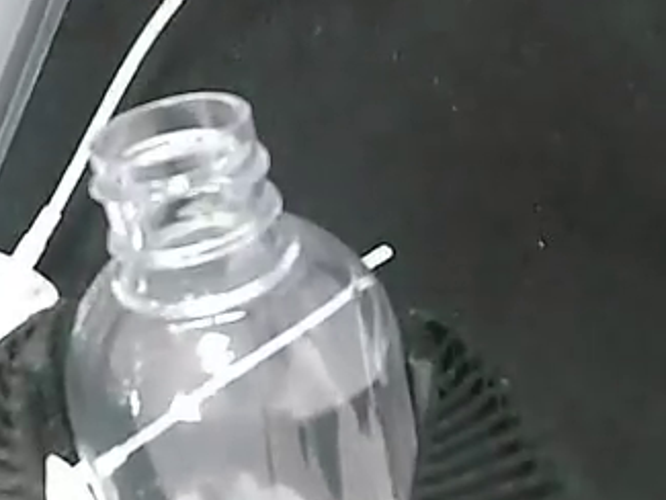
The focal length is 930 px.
**What depth would a depth sensor at the camera report for pixel (x=160, y=212) (inches)?**
Pixel (x=160, y=212) appears at a camera distance of 4.4 inches.

**Is it more than 6.6 inches from the camera to pixel (x=328, y=80)? Answer yes or no.**
yes

**Which sits in front relative to the camera, pixel (x=447, y=441) or pixel (x=333, y=113)?**
Of pixel (x=447, y=441) and pixel (x=333, y=113), nearest the camera position is pixel (x=447, y=441).

**Estimate the true distance between pixel (x=333, y=113) and pixel (x=39, y=119). Give it in inches.**
The direct distance between pixel (x=333, y=113) and pixel (x=39, y=119) works out to 2.8 inches.

